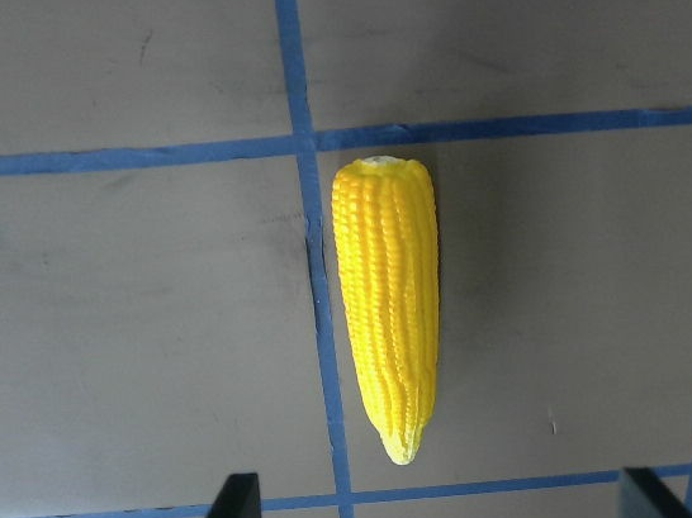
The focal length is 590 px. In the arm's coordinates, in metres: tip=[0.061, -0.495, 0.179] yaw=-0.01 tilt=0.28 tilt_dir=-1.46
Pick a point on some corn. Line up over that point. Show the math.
Corn: pixel (388, 304)
Going straight down, the gripper lands at: (404, 290)
Gap right in the picture ≈ -0.008 m
Gap up in the picture ≈ -0.007 m
Picture right, in the arm's axes = (cos(yaw), sin(yaw)) = (cos(-0.01), sin(-0.01)) = (1.000, -0.010)
Picture up, in the arm's axes = (-sin(yaw), cos(yaw)) = (0.010, 1.000)
Move = gap right × picture right + gap up × picture up = -0.008 × (1.000, -0.010) + (-0.007) × (0.010, 1.000) = (-0.008, -0.007) m
Target = tip + move = (0.061, -0.495) + (-0.008, -0.007) = (0.053, -0.502) m
Distance to move = √((-0.008)² + (-0.007)²) = 0.011 m
Already lined up (within 0.02 m)? 0.011 < 0.02, so yes
